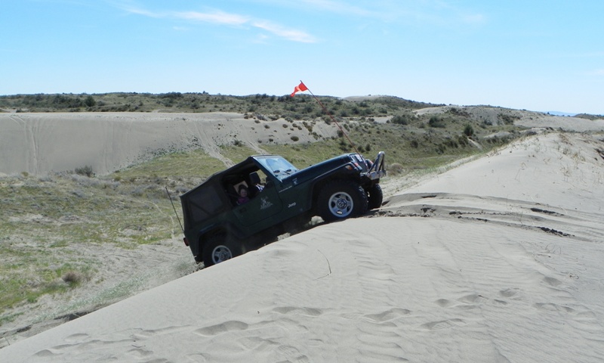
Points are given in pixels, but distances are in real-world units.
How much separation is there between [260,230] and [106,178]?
70.9ft

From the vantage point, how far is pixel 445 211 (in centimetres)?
1012

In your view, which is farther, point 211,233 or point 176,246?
point 176,246

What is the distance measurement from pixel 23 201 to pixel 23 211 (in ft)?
3.74

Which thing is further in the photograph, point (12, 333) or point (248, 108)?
point (248, 108)

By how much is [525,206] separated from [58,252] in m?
11.6

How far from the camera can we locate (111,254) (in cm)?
1470

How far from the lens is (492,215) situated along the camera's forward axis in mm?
9578

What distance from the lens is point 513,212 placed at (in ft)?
31.6

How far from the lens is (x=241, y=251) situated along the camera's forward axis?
33.1 feet

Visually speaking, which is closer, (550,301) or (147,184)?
(550,301)

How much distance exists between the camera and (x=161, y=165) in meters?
34.1

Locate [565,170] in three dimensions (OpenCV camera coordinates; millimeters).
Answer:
(7475, -310, 15078)

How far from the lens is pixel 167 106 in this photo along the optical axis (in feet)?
241

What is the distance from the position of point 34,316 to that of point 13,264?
11.0 feet

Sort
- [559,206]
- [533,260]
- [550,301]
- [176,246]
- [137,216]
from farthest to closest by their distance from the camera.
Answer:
[137,216], [176,246], [559,206], [533,260], [550,301]

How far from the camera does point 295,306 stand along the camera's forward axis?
5.42 m

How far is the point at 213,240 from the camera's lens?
1033cm

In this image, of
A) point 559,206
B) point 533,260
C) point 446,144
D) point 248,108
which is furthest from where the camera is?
point 248,108

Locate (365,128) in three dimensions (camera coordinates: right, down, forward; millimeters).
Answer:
(5910, -4861, 49312)

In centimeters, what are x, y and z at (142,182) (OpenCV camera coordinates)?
(-817, 6, 2723)

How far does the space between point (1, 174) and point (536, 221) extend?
23.1 m

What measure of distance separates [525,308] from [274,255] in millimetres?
3438
